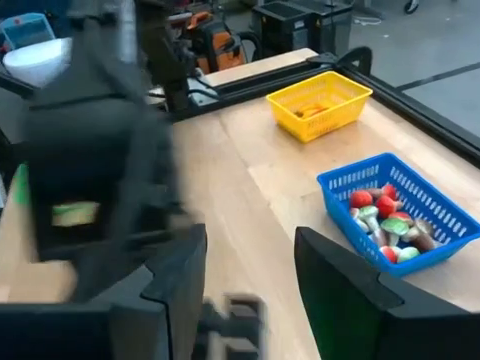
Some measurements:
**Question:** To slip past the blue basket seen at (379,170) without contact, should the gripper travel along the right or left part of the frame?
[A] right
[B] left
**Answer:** B

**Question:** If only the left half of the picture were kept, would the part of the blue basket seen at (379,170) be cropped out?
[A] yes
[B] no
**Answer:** A

